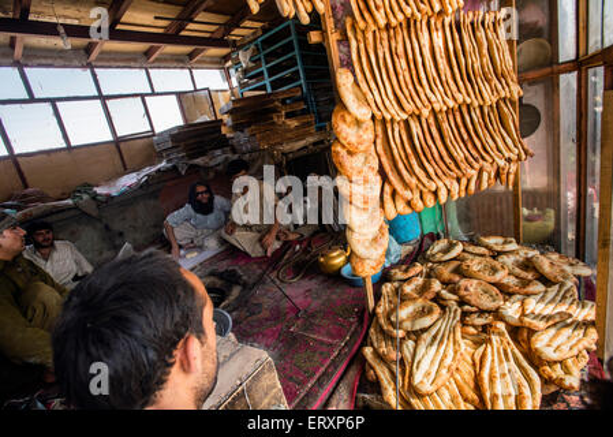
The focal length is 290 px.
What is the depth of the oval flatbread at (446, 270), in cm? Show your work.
Edge pixels: (432, 275), (462, 275)
True size: about 30.8 cm
Size in the image = 462 - 432 = 30 px
Distance = focal length * true size / size in the image = 290 * 30.8 / 30 = 297.7 cm
